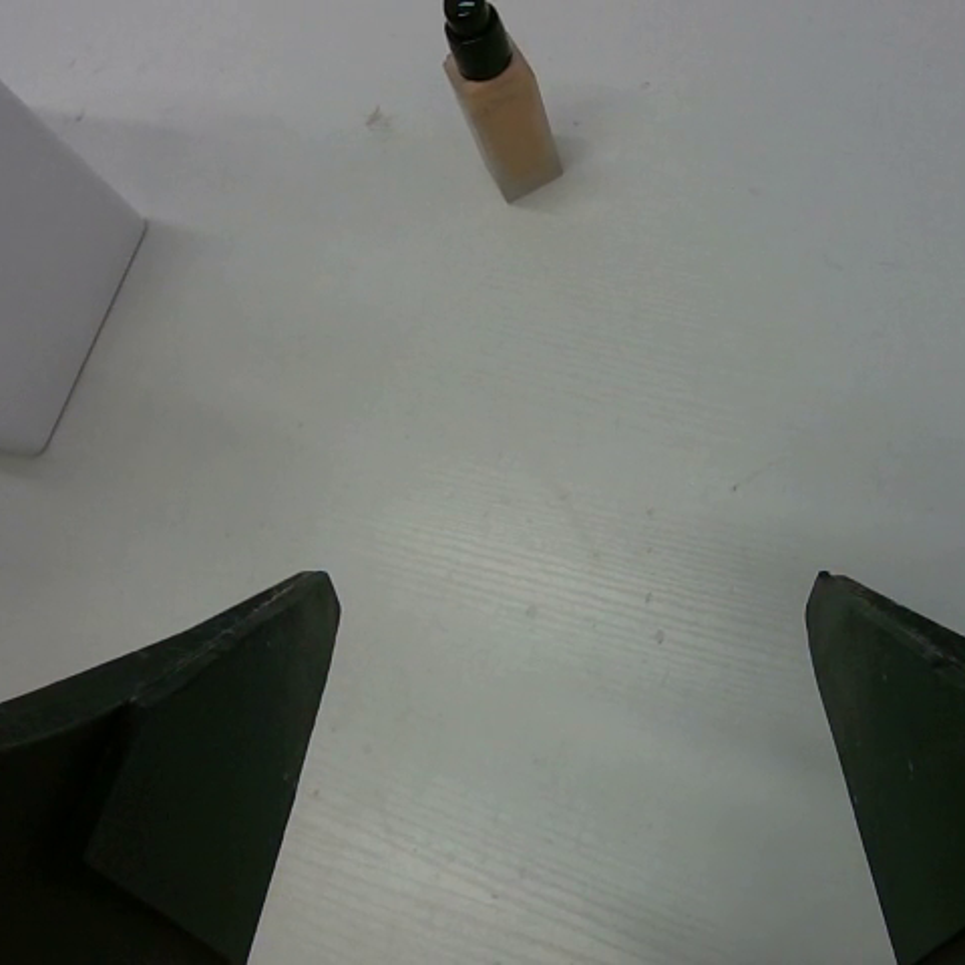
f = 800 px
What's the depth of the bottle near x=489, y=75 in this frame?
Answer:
It's 317 millimetres away.
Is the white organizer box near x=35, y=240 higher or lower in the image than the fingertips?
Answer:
The white organizer box near x=35, y=240 is higher in the image.
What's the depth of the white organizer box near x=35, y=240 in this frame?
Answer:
It's 358 millimetres away.
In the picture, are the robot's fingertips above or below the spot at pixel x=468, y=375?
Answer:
In the picture, the robot's fingertips are below the spot at pixel x=468, y=375.
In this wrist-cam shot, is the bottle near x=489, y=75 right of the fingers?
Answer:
No
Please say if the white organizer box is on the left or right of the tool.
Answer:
For the white organizer box, it's left.
